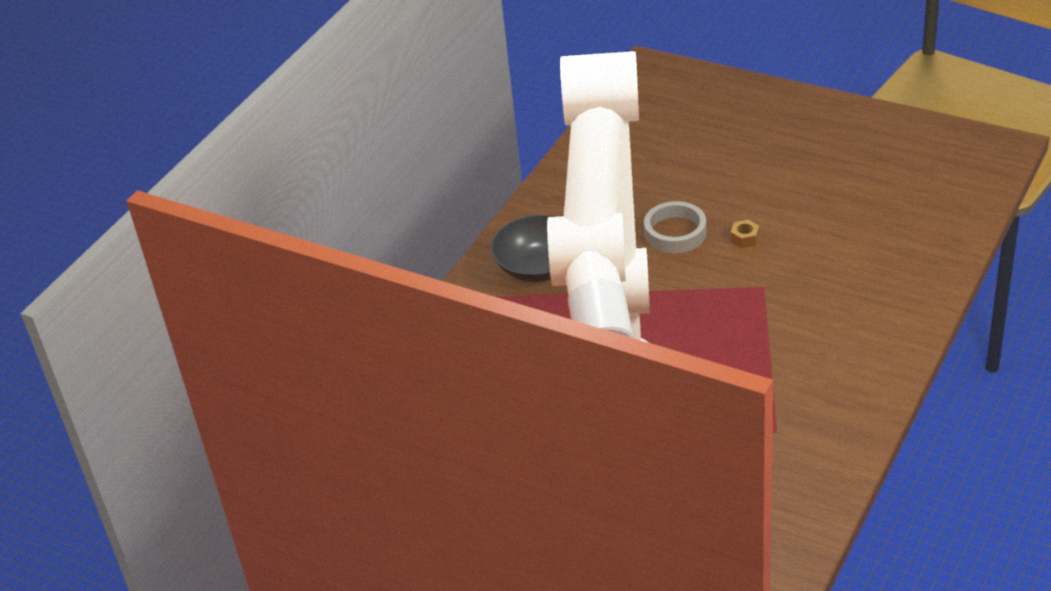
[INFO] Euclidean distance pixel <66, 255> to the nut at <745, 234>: 2.21m
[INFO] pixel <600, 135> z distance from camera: 2.10m
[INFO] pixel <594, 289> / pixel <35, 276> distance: 2.46m
